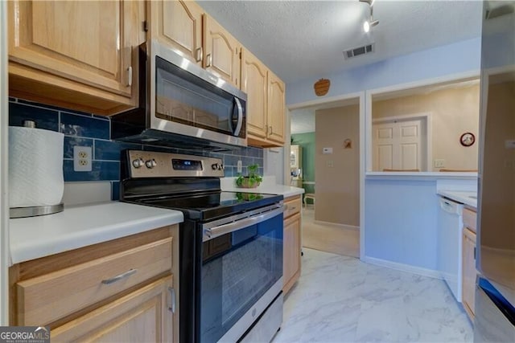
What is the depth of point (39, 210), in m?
0.763
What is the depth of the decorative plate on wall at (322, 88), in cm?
289.6
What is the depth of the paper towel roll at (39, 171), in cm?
77.1
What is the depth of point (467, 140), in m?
3.439
